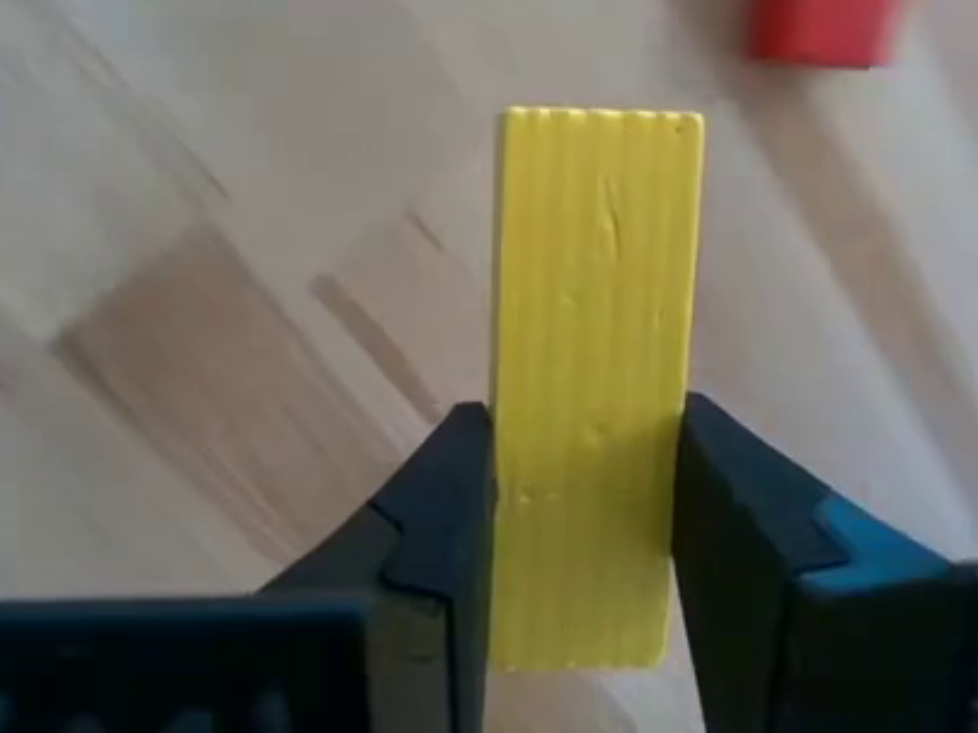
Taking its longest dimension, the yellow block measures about 6.3 cm.
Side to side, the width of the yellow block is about 2.2 cm.
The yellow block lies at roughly 8.6 cm from the camera.
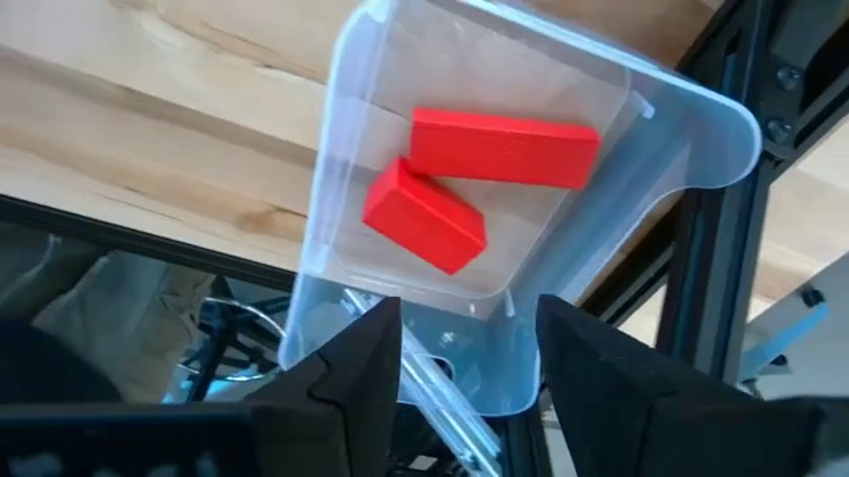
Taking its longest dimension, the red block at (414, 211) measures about 6.5 cm.
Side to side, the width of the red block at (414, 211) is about 3.7 cm.
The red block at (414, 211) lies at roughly 21.1 cm from the camera.
